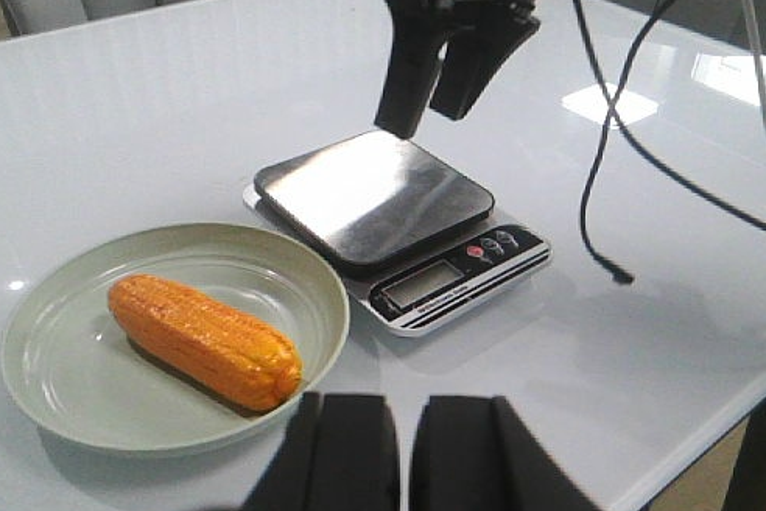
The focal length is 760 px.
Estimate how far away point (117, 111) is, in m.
0.721
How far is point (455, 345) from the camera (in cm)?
48.7
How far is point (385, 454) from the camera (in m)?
0.096
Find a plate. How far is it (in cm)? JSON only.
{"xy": [78, 379], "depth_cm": 43.8}
